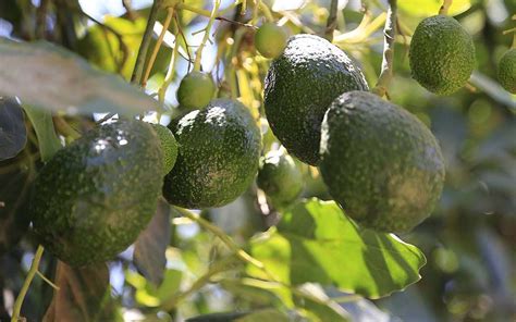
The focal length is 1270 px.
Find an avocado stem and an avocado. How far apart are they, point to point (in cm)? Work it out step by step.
Avocado stem: pixel (158, 45), depth ≈ 81.4 cm
Avocado: pixel (98, 193), depth ≈ 67.4 cm
Offset in the image plane ≈ 9.4 cm
Depth offset = 81.4 - 67.4 = 14.0 cm
Total distance = sqrt(offset in the image plane^2 + depth offset^2) = sqrt(9.4^2 + 14.0^2) = 16.9 cm
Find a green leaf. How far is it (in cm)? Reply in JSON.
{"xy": [334, 251], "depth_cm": 97.1}
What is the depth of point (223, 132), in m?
0.786
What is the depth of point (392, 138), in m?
0.673
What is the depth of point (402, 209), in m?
0.668
